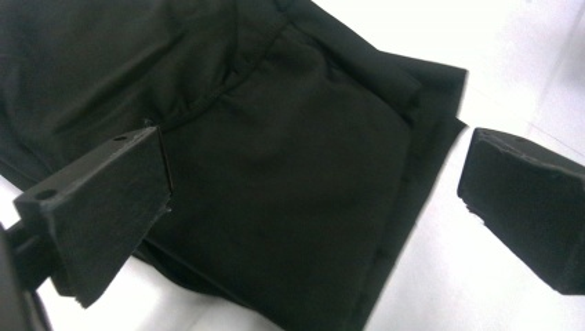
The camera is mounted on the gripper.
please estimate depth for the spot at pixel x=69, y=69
approximately 15.2 cm
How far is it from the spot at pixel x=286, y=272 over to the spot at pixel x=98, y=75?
approximately 13.7 cm
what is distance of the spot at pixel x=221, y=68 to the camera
approximately 17.2 cm
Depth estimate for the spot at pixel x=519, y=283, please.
approximately 15.4 cm
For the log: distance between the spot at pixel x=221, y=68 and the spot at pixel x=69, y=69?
approximately 7.6 cm
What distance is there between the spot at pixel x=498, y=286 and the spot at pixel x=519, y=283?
approximately 1.2 cm
